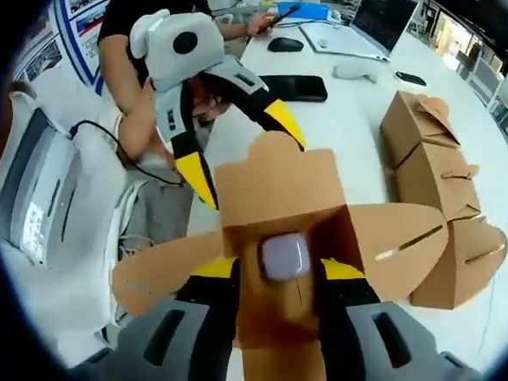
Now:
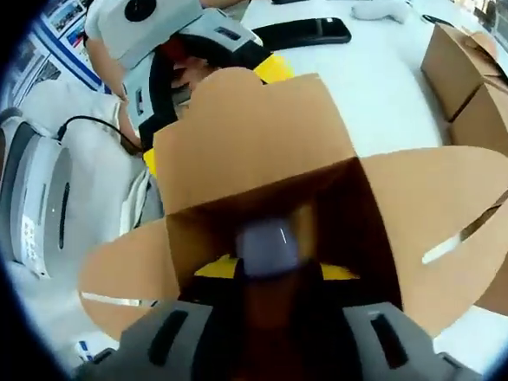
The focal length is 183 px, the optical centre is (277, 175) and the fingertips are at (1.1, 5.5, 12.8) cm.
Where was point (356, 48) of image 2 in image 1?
[331, 105]
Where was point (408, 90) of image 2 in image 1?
[365, 144]
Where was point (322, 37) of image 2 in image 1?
[303, 96]
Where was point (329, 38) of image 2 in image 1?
[309, 97]
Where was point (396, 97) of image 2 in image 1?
[354, 151]
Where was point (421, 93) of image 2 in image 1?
[375, 147]
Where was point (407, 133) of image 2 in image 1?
[359, 179]
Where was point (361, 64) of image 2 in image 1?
[331, 122]
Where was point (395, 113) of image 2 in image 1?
[352, 164]
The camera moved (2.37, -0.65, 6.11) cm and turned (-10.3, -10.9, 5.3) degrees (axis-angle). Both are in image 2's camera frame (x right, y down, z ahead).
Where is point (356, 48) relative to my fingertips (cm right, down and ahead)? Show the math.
In image 1: (331, 105)
Lens distortion: too large to triangulate
Estimated depth ≈ 19.1 cm
Right of the camera ≈ 11.1 cm
Down from the camera ≈ -17.8 cm
From the fingertips = (right, down, depth) - fingertips = (11.1, -17.8, 19.1) - (1.1, 5.5, 12.8) = (10.0, -23.3, 6.3) cm
Between the fingers? no
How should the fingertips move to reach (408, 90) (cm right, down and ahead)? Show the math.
In image 1: (365, 144)
Lens distortion: too large to triangulate
Estimated depth ≈ 15.5 cm
Right of the camera ≈ 15.3 cm
Down from the camera ≈ -10.0 cm
From the fingertips = (right, down, depth) - fingertips = (15.3, -10.0, 15.5) - (1.1, 5.5, 12.8) = (14.2, -15.5, 2.7) cm
Between the fingers? no
